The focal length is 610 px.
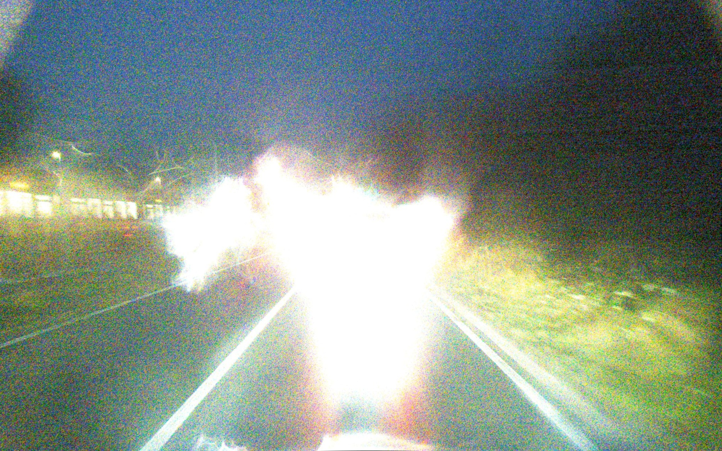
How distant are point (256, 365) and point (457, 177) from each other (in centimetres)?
2824

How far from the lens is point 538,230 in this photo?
53.6ft

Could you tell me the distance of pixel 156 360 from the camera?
21.9ft

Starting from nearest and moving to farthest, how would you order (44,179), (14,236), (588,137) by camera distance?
(588,137) < (14,236) < (44,179)

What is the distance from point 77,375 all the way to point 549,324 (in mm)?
5905

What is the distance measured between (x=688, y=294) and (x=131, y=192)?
38.5 meters

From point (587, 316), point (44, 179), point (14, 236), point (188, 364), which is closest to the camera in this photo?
point (188, 364)

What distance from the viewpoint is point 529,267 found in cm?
1442

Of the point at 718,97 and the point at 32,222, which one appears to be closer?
the point at 718,97

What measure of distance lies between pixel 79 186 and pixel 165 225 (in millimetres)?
15122

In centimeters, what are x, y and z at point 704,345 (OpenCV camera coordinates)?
(311, 109, 560)

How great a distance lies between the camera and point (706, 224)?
10.9m

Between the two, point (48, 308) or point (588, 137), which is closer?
point (48, 308)

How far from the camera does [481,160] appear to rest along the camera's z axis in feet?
111

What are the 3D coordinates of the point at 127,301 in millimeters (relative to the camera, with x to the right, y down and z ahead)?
(-4705, 1486, 11939)

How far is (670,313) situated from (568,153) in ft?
42.2

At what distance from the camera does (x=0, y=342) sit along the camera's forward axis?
25.3ft

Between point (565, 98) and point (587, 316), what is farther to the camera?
point (565, 98)

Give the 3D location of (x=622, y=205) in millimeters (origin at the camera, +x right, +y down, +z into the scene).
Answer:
(6010, -357, 14244)

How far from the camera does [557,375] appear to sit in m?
5.71

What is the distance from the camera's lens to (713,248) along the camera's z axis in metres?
8.82

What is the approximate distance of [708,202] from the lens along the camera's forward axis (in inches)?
418

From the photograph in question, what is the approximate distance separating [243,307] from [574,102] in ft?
54.3
